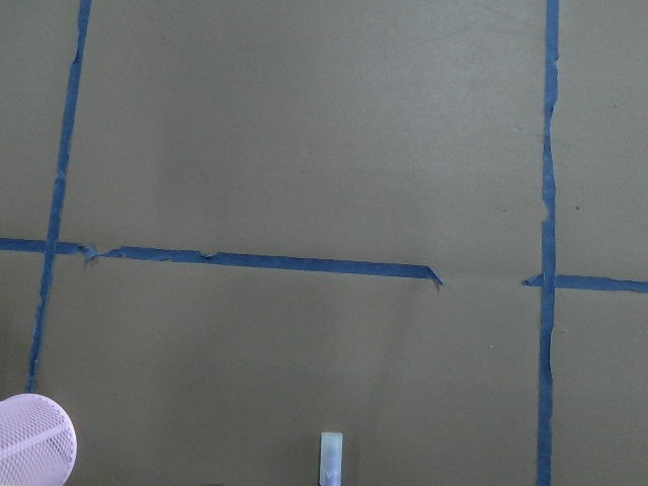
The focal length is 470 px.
(1) Can you tell if the surface at (210, 60) is more than 0.73 meters away from the camera? Yes or no?
Solution: No.
(2) Can you tell if the surface at (477, 226) is more than 0.7 meters away from the camera? Yes or no?
Solution: No.
(3) Can you tell if the surface at (439, 266) is more than 0.25 meters away from the camera? Yes or no?
Solution: Yes.
(4) Can you tell if the surface at (395, 368) is more than 0.2 meters away from the camera? Yes or no?
Solution: Yes.
(5) Can you tell if the surface at (552, 254) is more than 0.6 meters away from the camera? Yes or no?
Solution: No.
(6) Can you tell if the surface at (496, 134) is more than 0.2 meters away from the camera? Yes or no?
Solution: Yes.
(7) Depth reading at the surface at (457, 319)? A rough figure will do.
Solution: About 0.36 meters.
(8) Estimate how far the surface at (210, 60) lies from the surface at (477, 226) in the physical scene. A rough figure will do.
Solution: About 0.26 meters.
